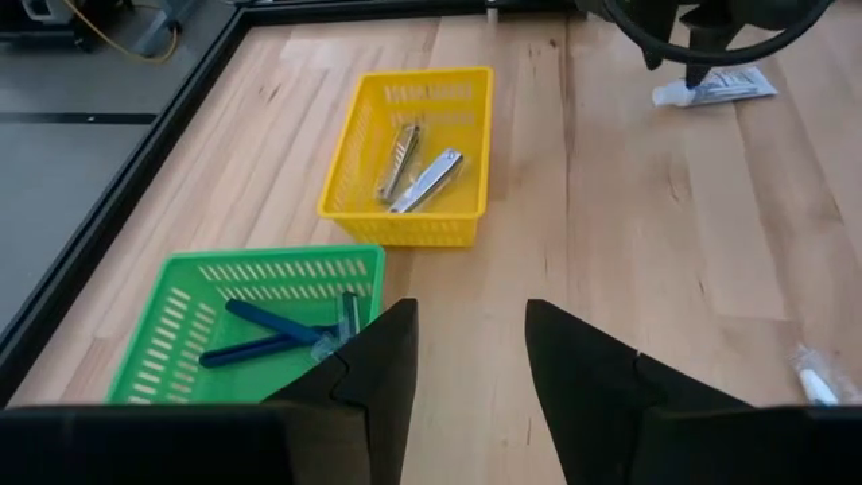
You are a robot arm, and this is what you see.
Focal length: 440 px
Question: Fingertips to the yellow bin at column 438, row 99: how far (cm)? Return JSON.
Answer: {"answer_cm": 30.2}

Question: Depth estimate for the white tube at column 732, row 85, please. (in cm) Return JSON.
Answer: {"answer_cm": 36.8}

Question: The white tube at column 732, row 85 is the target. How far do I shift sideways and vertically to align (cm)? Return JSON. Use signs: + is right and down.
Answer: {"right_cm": 24.2, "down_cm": -5.9}

